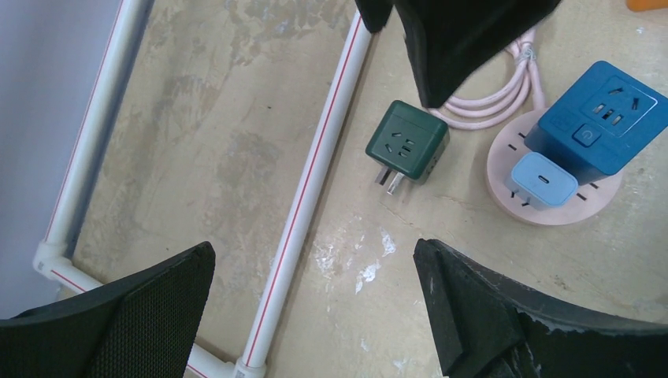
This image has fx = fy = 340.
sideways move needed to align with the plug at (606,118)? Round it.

right 0.19 m

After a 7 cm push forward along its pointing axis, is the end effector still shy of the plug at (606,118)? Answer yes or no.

yes

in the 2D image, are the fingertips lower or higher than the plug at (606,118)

lower

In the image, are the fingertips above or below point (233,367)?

above

